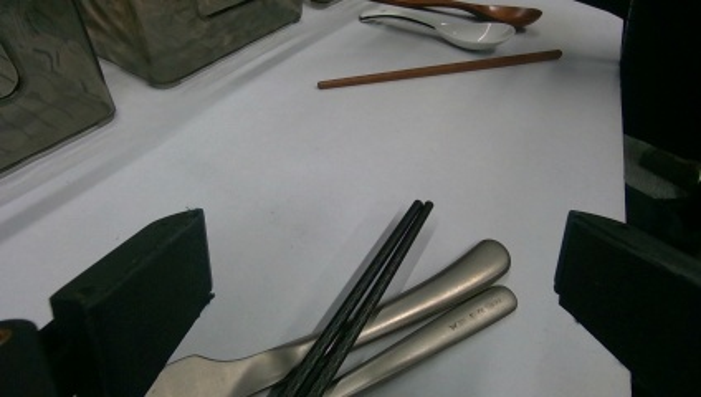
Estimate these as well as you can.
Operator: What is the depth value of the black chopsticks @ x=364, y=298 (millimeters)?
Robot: Approximately 139 mm.
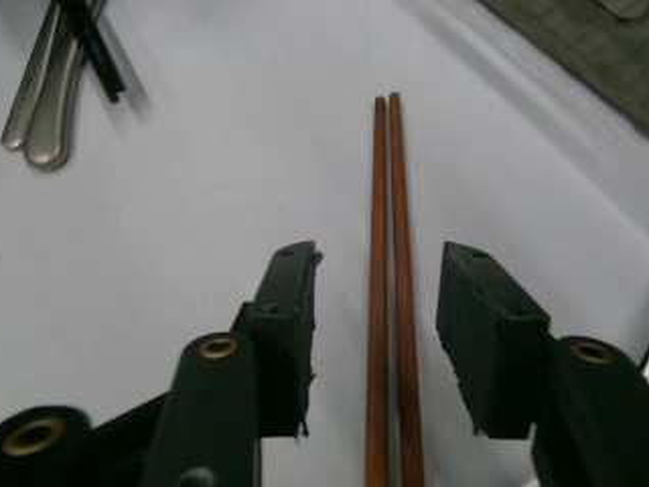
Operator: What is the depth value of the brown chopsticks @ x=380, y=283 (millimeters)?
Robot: Approximately 153 mm.
